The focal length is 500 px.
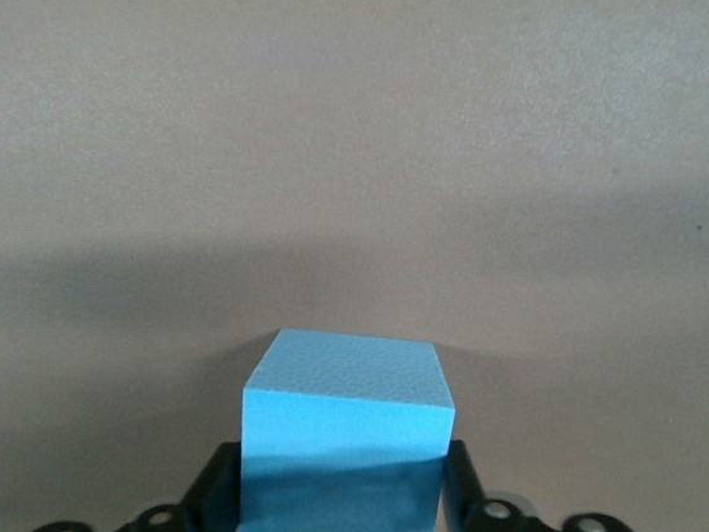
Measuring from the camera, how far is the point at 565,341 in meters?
0.181

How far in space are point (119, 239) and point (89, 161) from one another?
0.094 ft

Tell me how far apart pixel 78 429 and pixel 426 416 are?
146mm

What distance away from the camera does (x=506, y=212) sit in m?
0.175

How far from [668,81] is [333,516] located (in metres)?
0.178

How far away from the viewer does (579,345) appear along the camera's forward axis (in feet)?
0.595

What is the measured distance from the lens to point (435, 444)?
13.3cm

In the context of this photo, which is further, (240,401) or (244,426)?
(240,401)

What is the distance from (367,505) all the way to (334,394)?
34 mm

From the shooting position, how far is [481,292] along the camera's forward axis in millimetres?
180

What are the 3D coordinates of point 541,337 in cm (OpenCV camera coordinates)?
(7.0, 2.7, 18.2)

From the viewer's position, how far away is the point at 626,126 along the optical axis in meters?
0.168

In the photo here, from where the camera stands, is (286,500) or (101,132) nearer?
(286,500)

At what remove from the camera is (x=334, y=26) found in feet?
0.551

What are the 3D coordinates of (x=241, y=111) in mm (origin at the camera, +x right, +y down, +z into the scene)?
(-39, -53, 174)

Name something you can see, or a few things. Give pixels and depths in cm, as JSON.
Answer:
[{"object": "blue block", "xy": [343, 466], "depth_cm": 13.5}]

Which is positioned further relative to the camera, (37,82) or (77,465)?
(77,465)

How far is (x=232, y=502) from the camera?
142 mm
